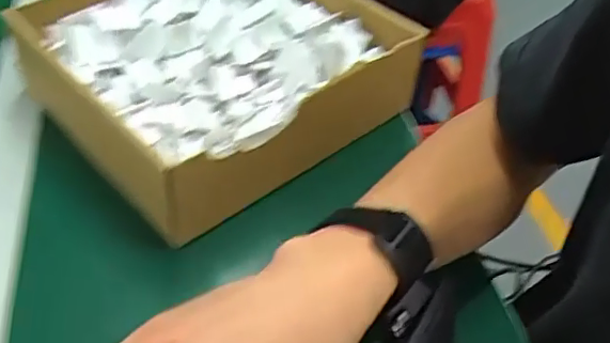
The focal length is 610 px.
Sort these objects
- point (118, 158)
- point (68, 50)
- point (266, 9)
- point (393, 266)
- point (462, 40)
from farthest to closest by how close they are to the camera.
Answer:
1. point (462, 40)
2. point (266, 9)
3. point (68, 50)
4. point (118, 158)
5. point (393, 266)

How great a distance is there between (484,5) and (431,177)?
0.857m

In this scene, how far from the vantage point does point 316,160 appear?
45.6cm

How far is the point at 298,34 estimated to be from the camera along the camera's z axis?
1.656 ft

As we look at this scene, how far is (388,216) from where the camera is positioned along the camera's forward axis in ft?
1.025

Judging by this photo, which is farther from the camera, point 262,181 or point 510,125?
point 262,181

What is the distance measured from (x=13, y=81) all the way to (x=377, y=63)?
0.302m

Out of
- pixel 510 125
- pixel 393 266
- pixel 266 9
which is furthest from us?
pixel 266 9

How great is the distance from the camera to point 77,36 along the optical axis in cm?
45.5

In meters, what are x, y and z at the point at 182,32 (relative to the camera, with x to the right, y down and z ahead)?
(-0.099, -0.112, 0.482)

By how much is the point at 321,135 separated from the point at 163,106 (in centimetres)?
12.0

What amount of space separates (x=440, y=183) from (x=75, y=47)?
0.296m

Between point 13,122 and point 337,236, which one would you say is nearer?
point 337,236

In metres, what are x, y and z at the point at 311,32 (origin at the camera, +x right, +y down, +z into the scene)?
(0.005, -0.111, 0.479)

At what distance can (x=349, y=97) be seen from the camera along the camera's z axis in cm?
43.2

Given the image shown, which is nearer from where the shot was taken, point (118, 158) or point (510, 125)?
point (510, 125)

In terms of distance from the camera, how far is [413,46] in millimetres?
456

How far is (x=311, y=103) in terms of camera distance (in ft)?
1.301

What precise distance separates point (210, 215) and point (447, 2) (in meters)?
0.781

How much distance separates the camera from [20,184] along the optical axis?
0.424 metres

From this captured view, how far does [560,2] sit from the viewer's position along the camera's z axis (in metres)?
2.326

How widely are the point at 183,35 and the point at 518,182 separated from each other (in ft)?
0.914

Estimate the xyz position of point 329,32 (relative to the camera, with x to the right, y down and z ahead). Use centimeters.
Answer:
(2.0, -11.2, 48.5)
